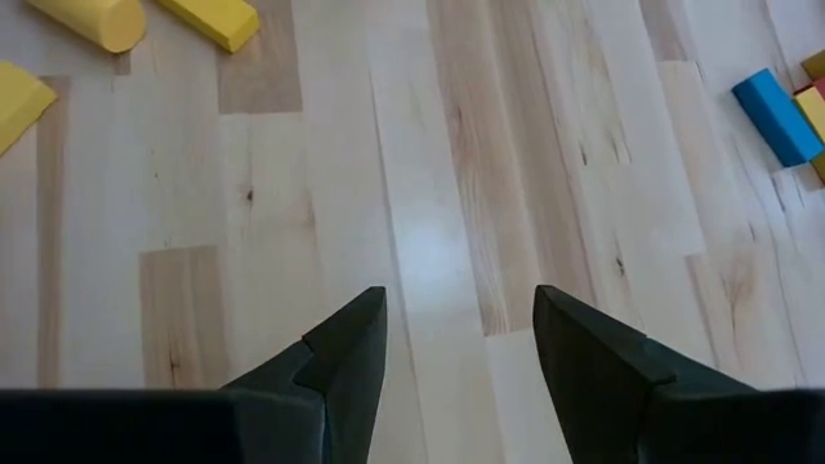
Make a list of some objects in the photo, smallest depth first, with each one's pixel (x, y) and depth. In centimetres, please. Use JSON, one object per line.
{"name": "yellow rectangular block", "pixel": [23, 98], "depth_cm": 20.2}
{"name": "blue block", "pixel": [768, 106], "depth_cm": 31.3}

